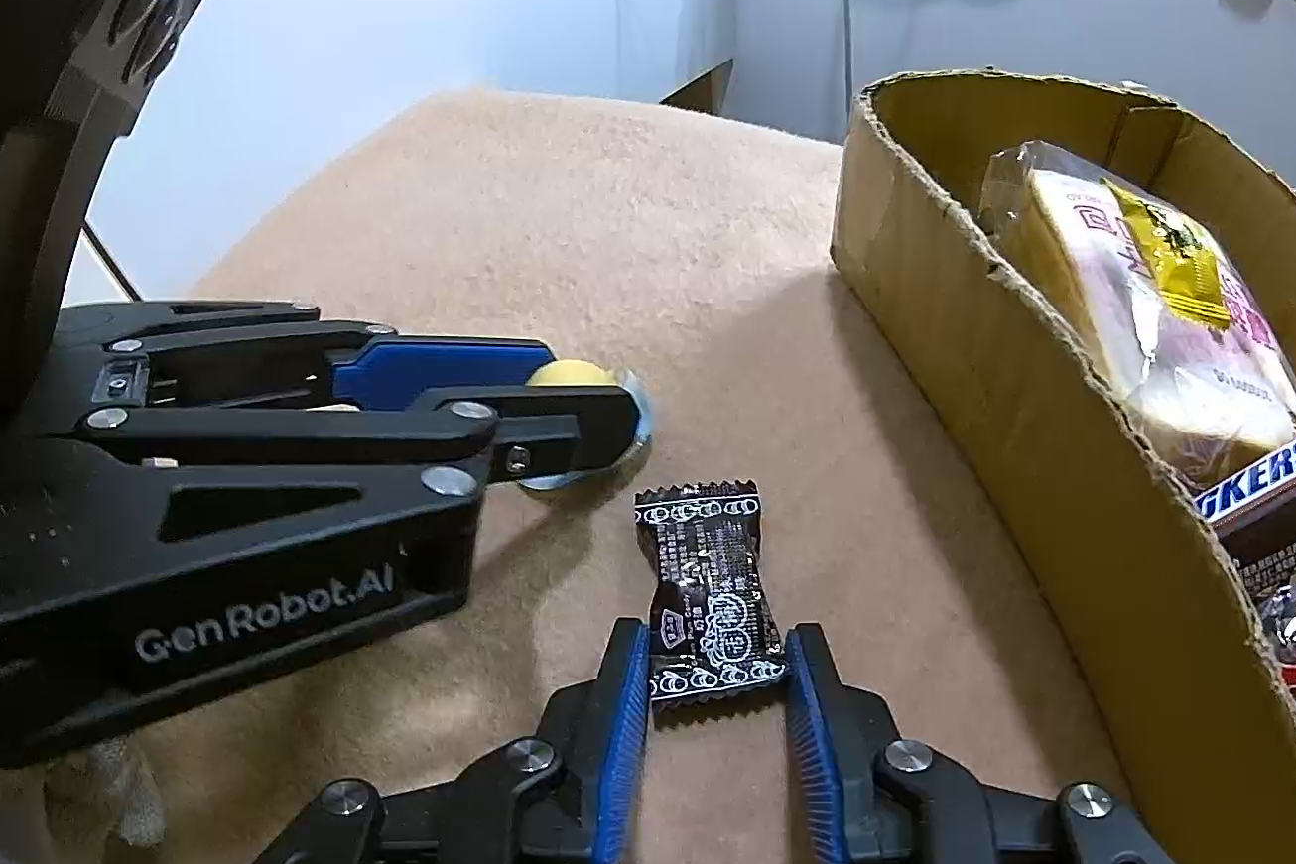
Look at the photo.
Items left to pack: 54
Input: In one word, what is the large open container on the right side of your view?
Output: Box
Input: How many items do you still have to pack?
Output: 54 items
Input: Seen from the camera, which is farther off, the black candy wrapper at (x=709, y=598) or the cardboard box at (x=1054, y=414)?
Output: the black candy wrapper
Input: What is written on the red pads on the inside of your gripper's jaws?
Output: The pads are blue, not red.
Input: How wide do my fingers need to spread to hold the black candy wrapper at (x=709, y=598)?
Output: 2.3 cm
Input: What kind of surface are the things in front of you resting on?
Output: They are resting on a soft, beige, fuzzy cloth-like surface.
